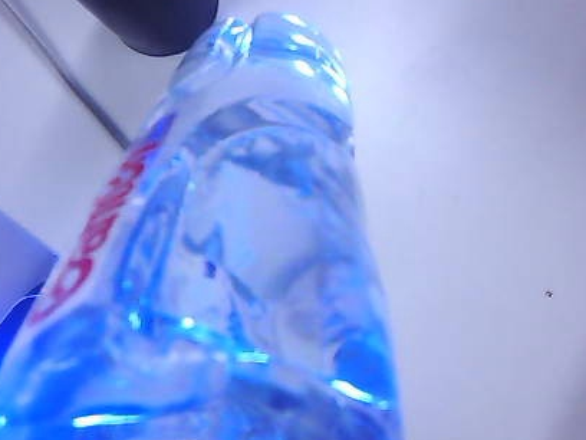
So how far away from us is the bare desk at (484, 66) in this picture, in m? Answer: It's about 0.354 metres away.
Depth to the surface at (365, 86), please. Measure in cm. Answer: I'd estimate 36.0 centimetres.
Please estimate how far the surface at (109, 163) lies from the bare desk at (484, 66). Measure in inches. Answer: Estimated: 8.5 inches.
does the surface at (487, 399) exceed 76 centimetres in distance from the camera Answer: No.
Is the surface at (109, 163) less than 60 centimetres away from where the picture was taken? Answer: Yes.
